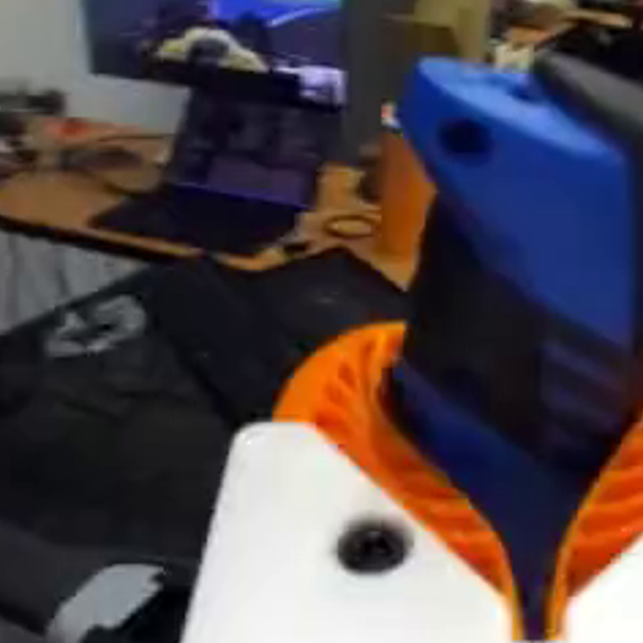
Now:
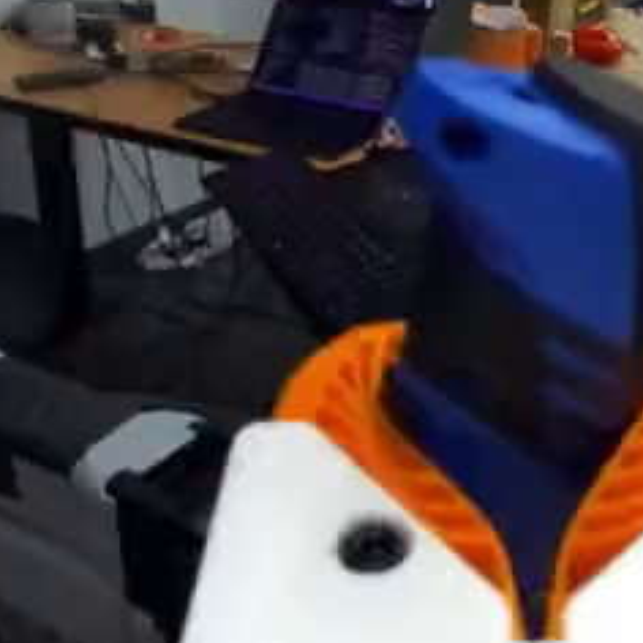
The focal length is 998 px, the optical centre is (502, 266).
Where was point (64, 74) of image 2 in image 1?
out of view
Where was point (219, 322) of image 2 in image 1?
[129, 411]
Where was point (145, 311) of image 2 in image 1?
[54, 399]
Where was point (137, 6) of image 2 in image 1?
[44, 98]
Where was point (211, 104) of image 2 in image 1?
[125, 201]
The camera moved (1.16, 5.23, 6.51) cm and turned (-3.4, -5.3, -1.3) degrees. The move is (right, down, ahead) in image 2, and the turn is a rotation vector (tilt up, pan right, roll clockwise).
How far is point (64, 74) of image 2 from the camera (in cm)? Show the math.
Match in image 1: out of view, so can't triangulate
Depth ≈ 190.8 cm
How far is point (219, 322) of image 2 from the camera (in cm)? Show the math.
Match in image 1: (129, 411)
Lens distortion: small
Corrected for the turn = (129, 411) rotated by (3.4, 5.3, 1.3) degrees = (231, 340)
Parallax in y = 340 − 322 = 18 px
Pixels from centre = 340 − 266 = 74 px
Depth = (focal length × move down − pixels from centre × move ahead) ÷ parallax = (998 × 5.23 − 74 × 6.51) ÷ 18 = (5219.54 − 481.74) ÷ 18 = 4737.8 ÷ 18 = 263.2 cm
